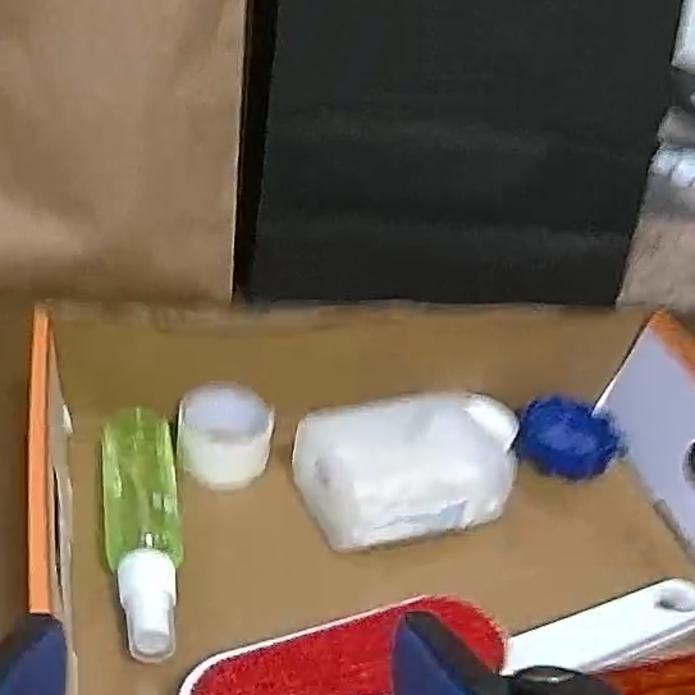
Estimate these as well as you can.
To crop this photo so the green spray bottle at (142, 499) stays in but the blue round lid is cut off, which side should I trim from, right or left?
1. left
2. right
2
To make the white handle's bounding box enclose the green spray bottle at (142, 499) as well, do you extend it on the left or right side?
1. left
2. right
1
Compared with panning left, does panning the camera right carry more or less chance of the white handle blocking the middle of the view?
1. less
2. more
2
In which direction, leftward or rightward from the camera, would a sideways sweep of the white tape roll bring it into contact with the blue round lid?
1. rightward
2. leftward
1
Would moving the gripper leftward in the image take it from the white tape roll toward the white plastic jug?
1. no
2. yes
1
